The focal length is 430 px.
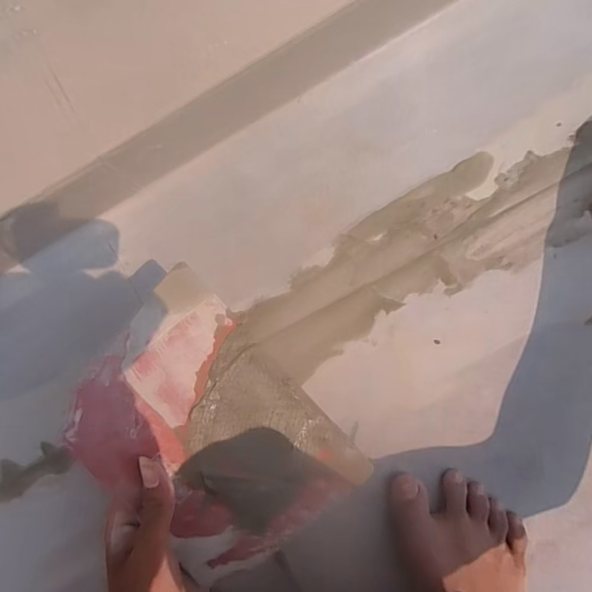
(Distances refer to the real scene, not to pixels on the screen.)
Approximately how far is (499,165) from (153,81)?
0.32 meters

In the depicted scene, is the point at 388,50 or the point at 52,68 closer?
the point at 52,68

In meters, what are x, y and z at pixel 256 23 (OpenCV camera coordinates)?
(-0.032, -0.207, 0.322)

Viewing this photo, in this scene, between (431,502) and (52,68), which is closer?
(52,68)

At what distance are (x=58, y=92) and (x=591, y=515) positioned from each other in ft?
1.96

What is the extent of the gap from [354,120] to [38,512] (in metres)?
0.52

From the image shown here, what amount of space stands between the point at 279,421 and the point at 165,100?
263 mm

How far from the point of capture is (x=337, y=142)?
1.367ft

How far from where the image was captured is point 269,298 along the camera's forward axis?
0.42 m

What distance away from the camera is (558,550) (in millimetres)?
429

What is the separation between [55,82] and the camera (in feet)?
1.05

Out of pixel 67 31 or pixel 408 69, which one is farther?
pixel 408 69

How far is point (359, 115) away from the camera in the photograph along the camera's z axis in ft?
1.37

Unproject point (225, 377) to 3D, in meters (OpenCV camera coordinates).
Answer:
(-0.054, 0.061, 0.315)

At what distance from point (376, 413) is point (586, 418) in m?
0.19

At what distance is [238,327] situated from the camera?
0.33 metres

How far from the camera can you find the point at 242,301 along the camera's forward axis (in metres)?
0.42

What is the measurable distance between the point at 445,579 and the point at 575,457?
6.53 inches

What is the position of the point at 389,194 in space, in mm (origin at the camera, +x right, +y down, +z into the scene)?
(86, -97, 419)

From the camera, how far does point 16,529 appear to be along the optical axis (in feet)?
1.40

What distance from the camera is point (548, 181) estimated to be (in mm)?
420
